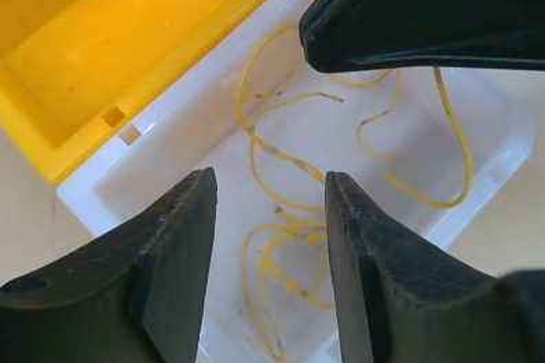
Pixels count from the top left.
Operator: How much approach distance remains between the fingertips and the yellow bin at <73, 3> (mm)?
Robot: For the fingertips to be even with the yellow bin at <73, 3>, the arm must advance 163 mm.
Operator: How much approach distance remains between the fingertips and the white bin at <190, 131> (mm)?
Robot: For the fingertips to be even with the white bin at <190, 131>, the arm must advance 66 mm.
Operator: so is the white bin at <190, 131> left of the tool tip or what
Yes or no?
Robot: yes
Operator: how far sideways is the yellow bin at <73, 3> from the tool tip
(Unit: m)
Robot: Taken left-right from the claw, the yellow bin at <73, 3> is located 0.117 m left.
